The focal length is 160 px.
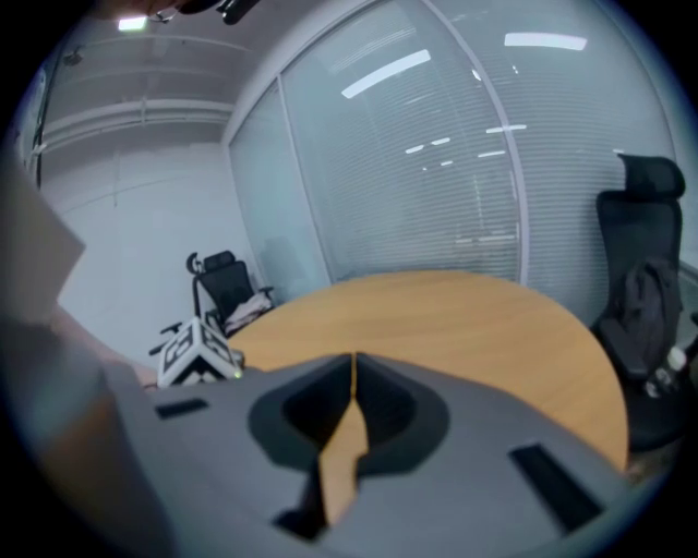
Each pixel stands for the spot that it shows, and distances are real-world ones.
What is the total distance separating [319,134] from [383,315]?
1024mm

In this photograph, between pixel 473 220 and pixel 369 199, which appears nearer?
pixel 473 220

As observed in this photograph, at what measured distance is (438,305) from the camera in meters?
0.44

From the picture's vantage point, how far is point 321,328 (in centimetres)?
47.4

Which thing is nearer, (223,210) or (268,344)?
(268,344)

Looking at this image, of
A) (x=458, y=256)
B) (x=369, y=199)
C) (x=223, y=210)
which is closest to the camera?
(x=458, y=256)

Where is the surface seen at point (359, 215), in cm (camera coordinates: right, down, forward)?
(4.0, -32.2, 84.6)

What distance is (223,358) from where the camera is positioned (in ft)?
0.47

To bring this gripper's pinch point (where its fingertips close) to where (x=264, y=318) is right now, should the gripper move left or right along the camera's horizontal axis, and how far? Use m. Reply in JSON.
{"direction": "left", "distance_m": 0.358}

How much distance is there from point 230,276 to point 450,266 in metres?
1.94

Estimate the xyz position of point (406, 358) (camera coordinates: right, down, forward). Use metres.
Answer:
(0.107, 0.162, 0.294)

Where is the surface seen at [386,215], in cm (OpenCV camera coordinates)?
(17.0, -29.4, 76.5)

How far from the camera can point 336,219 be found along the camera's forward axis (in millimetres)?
935

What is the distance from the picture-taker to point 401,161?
0.63 meters

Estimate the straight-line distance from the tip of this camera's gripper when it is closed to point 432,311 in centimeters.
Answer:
39.8

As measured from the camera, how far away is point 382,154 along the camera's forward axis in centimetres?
65.7

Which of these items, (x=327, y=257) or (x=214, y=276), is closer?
(x=327, y=257)

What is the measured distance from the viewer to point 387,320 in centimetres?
43.6

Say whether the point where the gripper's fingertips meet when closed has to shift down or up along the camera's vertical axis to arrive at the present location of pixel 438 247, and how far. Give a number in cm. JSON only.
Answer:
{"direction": "up", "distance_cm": 17.7}

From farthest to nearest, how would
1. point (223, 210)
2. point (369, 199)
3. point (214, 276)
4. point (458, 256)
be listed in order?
point (223, 210) > point (214, 276) > point (369, 199) > point (458, 256)

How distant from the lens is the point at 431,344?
12.13 inches

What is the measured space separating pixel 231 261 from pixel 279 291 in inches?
24.94

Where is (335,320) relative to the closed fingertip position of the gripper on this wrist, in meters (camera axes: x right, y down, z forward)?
(-0.044, 0.089, 0.395)

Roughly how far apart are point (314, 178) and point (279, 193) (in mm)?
393

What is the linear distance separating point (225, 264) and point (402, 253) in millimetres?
1748

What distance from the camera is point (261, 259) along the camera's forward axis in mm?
1644

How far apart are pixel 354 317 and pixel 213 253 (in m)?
1.86
